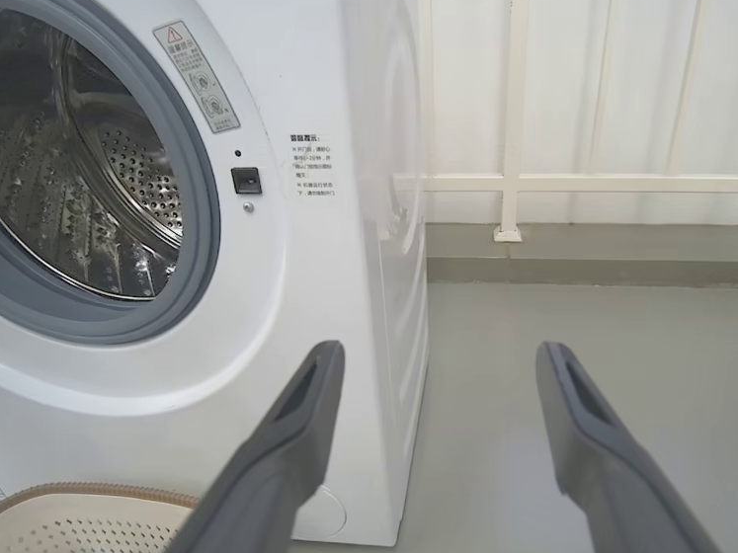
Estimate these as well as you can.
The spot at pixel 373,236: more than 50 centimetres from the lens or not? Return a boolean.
False
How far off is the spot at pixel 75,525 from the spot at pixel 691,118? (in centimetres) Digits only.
135.0
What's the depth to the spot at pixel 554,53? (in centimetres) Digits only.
106.9
